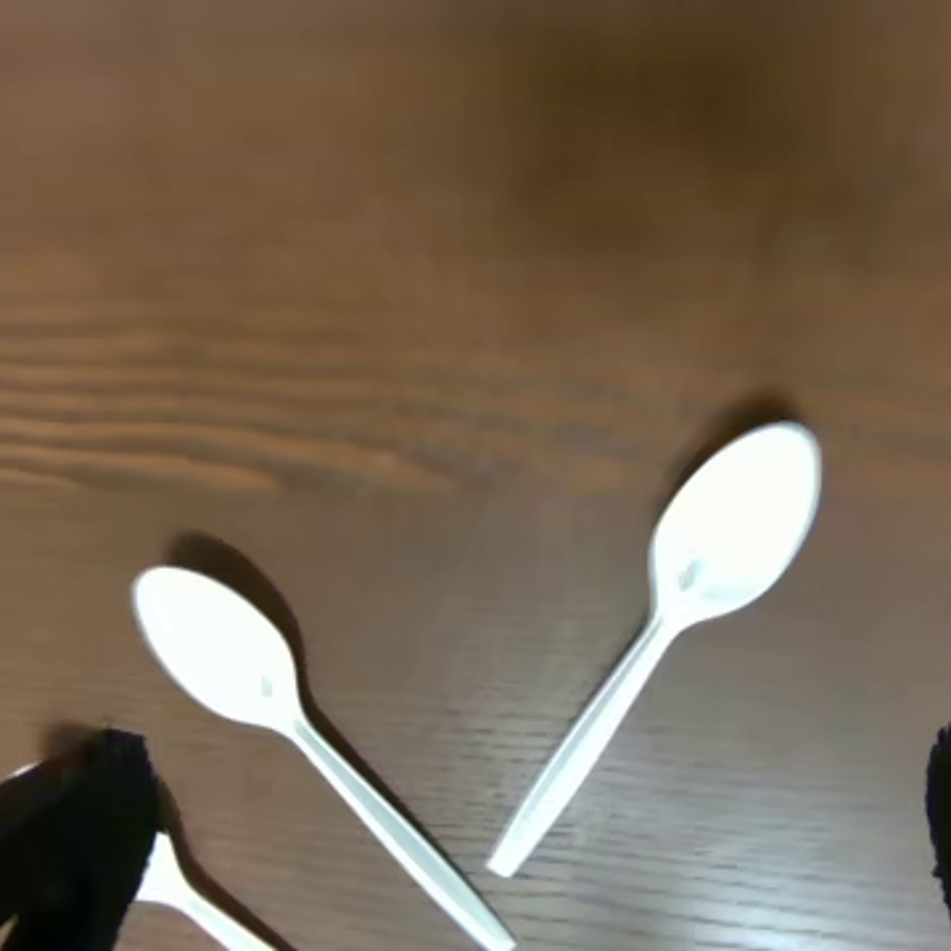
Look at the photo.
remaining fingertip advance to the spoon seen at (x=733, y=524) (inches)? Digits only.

5.8

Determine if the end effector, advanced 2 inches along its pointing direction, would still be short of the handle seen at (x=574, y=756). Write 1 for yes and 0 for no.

1

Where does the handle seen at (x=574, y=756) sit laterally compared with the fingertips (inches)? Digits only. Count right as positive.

+0.5

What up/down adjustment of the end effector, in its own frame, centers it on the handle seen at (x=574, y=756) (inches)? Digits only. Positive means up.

-5.0

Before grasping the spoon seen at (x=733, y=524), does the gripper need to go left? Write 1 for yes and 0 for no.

0

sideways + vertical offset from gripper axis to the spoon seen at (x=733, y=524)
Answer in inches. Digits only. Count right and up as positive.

[+2.3, -2.0]

